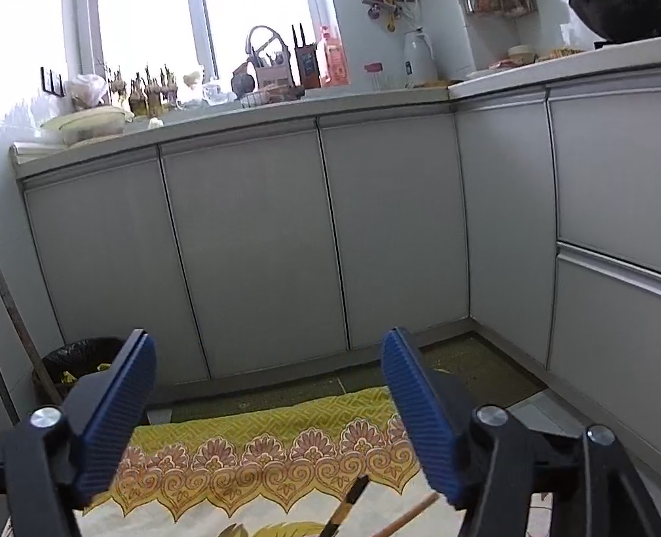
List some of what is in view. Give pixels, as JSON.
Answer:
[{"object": "black wok", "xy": [629, 0]}]

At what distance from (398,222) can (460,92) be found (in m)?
0.397

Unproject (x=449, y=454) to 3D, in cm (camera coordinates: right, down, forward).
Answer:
(2.6, 3.8, 7.5)

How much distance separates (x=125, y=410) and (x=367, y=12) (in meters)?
1.728

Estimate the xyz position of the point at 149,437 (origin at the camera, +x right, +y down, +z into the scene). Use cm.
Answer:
(-24.4, 24.3, 49.0)

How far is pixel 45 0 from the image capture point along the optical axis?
3.111 feet

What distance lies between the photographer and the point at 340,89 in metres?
1.487

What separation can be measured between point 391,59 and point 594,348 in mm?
1297

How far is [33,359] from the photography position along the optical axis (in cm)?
53.7

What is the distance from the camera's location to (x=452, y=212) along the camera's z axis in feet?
3.697

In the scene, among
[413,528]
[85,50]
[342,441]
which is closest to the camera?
[413,528]

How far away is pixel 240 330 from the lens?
1.063 m

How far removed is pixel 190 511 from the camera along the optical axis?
14.53 inches

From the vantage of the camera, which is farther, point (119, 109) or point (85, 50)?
point (85, 50)

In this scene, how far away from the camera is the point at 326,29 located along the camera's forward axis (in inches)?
57.74

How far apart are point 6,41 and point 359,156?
1064 millimetres

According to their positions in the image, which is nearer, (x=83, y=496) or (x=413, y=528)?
(x=83, y=496)

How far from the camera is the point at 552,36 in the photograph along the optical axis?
1126mm
